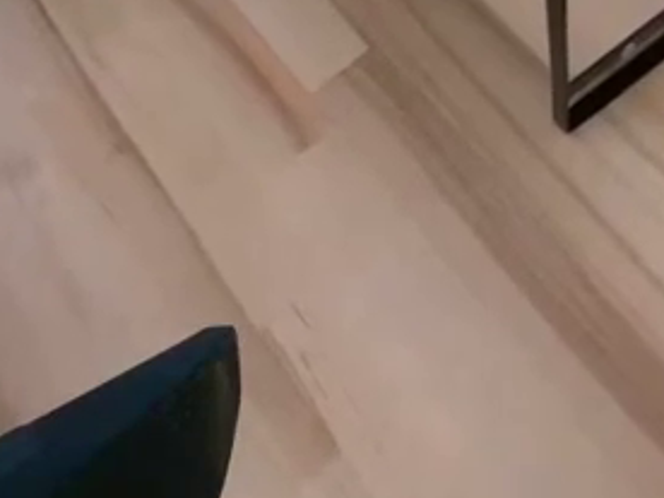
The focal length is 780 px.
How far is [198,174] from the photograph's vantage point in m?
0.43

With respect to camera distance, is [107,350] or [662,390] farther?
[107,350]

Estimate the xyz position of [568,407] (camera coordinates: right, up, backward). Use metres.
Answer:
(0.106, -0.070, -0.340)

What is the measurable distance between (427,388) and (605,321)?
0.09 metres

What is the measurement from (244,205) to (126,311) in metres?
0.08

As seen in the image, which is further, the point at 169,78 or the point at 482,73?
the point at 169,78

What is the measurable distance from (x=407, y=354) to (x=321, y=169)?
10.9cm

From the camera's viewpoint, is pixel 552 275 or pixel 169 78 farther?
pixel 169 78

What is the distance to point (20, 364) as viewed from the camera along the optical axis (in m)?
0.43

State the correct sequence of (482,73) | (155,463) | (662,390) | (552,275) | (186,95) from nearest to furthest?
(155,463) < (662,390) < (552,275) < (482,73) < (186,95)

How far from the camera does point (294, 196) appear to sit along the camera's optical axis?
0.41 m

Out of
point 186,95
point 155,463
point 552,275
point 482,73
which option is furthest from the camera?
point 186,95

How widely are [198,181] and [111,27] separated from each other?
12.4cm

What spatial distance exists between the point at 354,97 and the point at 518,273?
13.1 centimetres

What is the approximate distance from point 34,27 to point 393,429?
33.2 cm

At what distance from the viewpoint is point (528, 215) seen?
37.2 cm

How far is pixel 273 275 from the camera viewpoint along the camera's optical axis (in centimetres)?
40.1

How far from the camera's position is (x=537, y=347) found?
352 mm

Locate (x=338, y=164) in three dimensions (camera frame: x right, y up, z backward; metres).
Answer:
(0.004, 0.044, -0.410)

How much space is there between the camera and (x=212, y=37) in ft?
1.50

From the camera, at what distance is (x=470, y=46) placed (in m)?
0.41

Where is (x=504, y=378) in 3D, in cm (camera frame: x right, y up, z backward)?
(7.9, -5.9, -35.2)

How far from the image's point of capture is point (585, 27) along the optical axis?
1.127 feet
